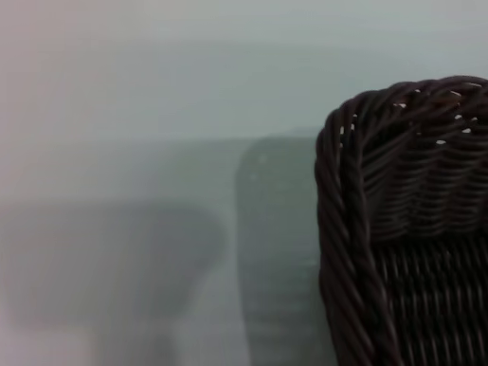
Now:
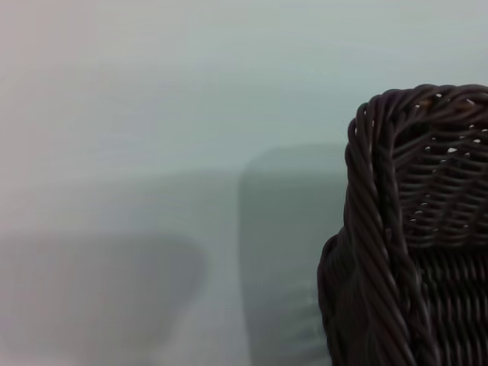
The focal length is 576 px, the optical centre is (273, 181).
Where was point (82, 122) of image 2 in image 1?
[126, 71]
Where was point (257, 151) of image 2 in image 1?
[301, 115]
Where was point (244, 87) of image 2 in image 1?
[292, 50]
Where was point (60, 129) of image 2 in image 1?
[103, 76]
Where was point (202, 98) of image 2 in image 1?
[248, 57]
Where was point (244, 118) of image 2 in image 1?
[289, 81]
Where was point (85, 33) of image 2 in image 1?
out of view
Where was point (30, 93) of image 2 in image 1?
[76, 37]
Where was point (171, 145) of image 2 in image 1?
[215, 102]
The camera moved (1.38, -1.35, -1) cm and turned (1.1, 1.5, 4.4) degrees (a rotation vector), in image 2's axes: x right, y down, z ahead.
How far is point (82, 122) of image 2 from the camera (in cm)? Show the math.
In image 1: (126, 71)
Lens distortion: small
Without the rotation = (126, 71) rotated by (-1.1, -1.5, -4.4) degrees = (103, 94)
Parallax in y = 94 - 122 = -28 px
Pixels from centre = 94 - 181 = -87 px
Depth = (focal length × move down - pixels from centre × move ahead) / parallax = (576 × (-1.35) - (-87) × (-1)) / (-28) = (-777.6 - 87) / (-28) = -864.6 / (-28) = 30.9 cm
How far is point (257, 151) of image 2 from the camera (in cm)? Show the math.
In image 1: (301, 115)
Lens distortion: small
Without the rotation = (301, 115) rotated by (-1.1, -1.5, -4.4) degrees = (281, 125)
Parallax in y = 125 - 151 = -26 px
Pixels from centre = 125 - 181 = -56 px
Depth = (focal length × move down - pixels from centre × move ahead) / parallax = (576 × (-1.35) - (-56) × (-1)) / (-26) = (-777.6 - 56) / (-26) = -833.6 / (-26) = 32.1 cm
